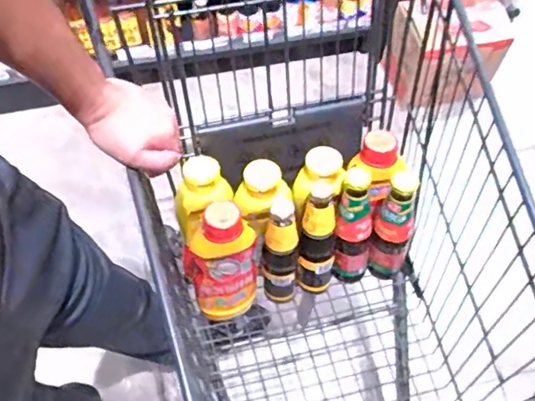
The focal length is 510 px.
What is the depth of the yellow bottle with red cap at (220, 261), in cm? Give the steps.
Endpoints: (218, 200), (218, 321)
Actual span ≈ 18.3 cm
Span in the image = 321 - 200 = 121 px
Depth = focal length × actual span / span in the image = 510 × 18.3 / 121 = 77.1 cm
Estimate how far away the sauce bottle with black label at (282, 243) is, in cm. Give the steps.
Endpoints: (285, 197), (276, 303)
Actual span ≈ 16.3 cm
Span in the image = √((285 - 276)² + (303 - 197)²) = 106 px
Depth = focal length × actual span / span in the image = 510 × 16.3 / 106 = 78.4 cm
